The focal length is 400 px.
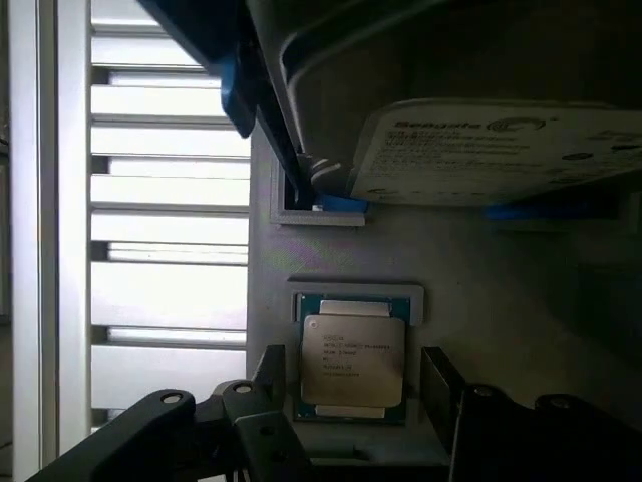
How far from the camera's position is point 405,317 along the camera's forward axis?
165 mm

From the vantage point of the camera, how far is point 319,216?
0.448ft

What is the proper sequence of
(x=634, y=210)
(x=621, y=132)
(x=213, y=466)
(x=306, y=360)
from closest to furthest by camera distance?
(x=621, y=132), (x=213, y=466), (x=634, y=210), (x=306, y=360)

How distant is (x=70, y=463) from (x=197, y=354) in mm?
114

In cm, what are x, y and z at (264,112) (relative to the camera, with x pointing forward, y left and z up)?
(6.2, 0.9, 2.1)

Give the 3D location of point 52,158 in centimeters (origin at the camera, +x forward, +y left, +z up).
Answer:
(18.5, 12.6, 4.1)

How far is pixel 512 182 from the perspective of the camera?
0.349 feet

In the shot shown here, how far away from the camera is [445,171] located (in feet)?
0.307

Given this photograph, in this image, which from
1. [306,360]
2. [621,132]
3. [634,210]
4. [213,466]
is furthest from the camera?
[306,360]

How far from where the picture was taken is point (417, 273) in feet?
0.567

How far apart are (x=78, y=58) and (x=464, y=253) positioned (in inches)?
7.69

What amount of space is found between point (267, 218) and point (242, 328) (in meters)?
0.053

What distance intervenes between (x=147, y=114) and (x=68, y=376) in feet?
0.423

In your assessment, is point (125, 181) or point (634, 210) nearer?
point (634, 210)

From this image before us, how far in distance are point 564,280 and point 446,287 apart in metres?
0.051

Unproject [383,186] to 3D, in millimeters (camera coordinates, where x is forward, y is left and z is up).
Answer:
(118, -19, 18)

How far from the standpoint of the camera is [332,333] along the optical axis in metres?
0.163

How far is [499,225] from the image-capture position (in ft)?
0.561

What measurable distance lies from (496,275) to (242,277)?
0.113m

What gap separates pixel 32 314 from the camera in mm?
184

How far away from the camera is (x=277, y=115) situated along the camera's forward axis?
6.9cm

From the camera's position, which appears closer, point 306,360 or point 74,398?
point 306,360

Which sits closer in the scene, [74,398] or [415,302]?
[415,302]
